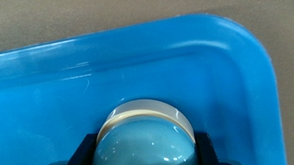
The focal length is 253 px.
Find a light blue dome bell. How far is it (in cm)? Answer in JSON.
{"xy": [145, 155], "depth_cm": 12.3}
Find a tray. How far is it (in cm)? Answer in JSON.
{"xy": [226, 64], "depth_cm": 12.8}
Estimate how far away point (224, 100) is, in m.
0.145
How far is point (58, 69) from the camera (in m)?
0.121
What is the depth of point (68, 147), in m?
0.159
